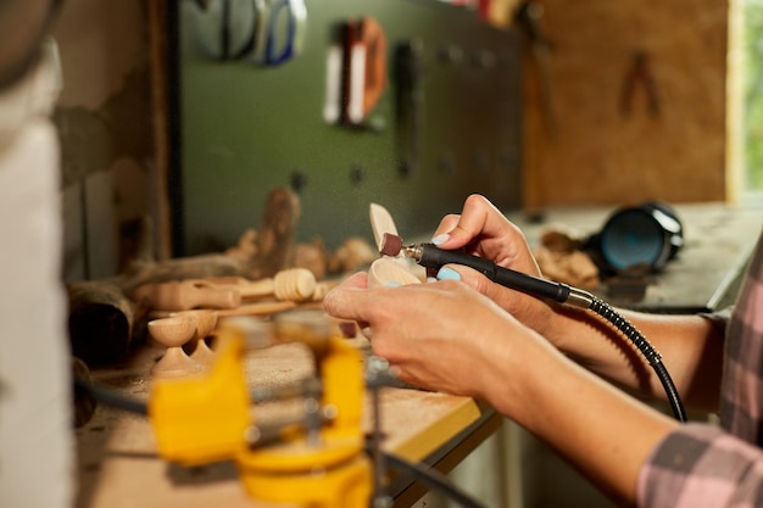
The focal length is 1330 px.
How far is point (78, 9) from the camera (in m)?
1.756
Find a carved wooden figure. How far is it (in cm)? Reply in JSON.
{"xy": [174, 346], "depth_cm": 128.3}
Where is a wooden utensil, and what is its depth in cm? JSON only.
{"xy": [271, 285], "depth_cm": 157.0}
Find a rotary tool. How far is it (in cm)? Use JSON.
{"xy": [538, 291], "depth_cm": 129.7}
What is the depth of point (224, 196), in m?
1.941
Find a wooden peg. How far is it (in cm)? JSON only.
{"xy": [185, 296], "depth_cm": 148.5}
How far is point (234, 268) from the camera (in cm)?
172.3
